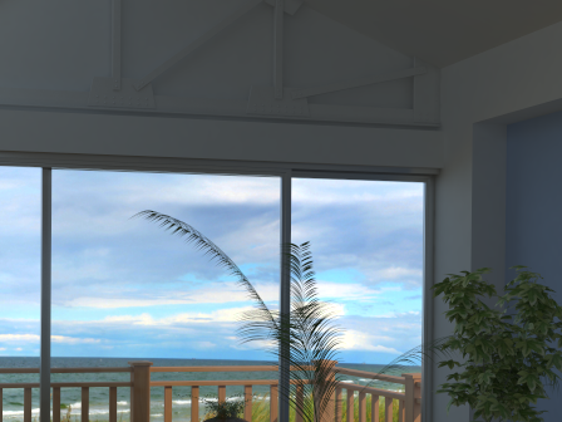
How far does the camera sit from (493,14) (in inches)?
217

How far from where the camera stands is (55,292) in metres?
5.55

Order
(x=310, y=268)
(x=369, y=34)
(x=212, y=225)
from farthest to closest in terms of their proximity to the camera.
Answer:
(x=369, y=34) → (x=212, y=225) → (x=310, y=268)

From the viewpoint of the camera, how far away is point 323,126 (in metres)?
6.05

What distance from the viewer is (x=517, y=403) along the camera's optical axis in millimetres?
4009

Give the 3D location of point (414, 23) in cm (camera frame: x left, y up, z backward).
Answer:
(-67, 95, -591)

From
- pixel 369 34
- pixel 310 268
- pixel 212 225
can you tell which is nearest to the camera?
pixel 310 268

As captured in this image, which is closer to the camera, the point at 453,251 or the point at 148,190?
the point at 148,190

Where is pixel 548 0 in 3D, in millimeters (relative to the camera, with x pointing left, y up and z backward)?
(-1171, 918, -5186)

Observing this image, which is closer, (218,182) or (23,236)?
(23,236)

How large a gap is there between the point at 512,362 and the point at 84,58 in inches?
110

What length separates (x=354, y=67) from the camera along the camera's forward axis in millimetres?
6249

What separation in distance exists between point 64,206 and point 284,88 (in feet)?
4.40

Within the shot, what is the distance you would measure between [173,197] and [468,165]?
5.12 ft

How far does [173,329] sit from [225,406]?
496mm

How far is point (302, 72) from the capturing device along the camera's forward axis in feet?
20.2

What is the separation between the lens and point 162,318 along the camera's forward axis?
5.74m

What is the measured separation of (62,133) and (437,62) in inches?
83.3

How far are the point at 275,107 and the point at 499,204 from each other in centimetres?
129

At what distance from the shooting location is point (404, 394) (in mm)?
6250

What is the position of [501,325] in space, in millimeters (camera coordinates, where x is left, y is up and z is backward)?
(-750, -397, -3897)

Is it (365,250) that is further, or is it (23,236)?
(365,250)

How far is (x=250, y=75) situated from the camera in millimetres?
6034
